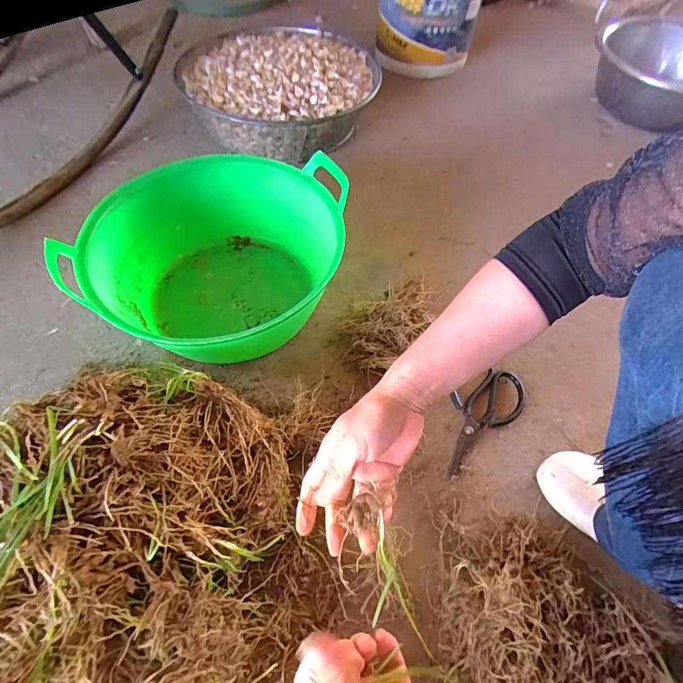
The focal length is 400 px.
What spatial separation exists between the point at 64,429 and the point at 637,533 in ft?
1.471

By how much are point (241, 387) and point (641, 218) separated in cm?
49.7

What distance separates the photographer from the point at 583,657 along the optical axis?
0.378 m

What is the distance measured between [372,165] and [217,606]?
2.900 feet

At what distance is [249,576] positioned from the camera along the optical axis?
441 mm

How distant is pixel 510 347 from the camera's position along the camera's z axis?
0.361 metres

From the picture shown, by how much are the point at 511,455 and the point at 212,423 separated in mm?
387

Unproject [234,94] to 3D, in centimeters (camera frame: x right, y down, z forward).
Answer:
(-21.9, -50.6, 81.3)

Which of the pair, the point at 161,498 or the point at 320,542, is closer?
the point at 161,498

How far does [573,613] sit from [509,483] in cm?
14.4

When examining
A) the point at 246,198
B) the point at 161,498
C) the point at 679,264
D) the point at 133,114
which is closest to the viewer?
the point at 679,264

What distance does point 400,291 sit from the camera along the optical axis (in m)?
0.657

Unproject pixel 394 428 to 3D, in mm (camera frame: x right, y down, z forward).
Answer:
(44, 73, 332)

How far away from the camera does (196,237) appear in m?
0.726

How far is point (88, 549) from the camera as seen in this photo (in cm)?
32.3

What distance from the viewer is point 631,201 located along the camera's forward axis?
24.0cm

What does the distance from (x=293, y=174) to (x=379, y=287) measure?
23.6 centimetres

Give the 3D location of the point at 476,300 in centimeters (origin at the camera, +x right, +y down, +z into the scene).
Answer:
(12.2, -3.7, 36.0)

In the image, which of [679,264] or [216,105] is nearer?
[679,264]

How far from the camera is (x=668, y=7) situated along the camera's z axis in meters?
1.374

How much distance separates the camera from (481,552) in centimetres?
45.7

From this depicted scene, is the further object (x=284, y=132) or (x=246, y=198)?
(x=284, y=132)

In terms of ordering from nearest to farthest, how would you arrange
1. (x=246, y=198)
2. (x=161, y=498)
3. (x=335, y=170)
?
(x=161, y=498) < (x=335, y=170) < (x=246, y=198)
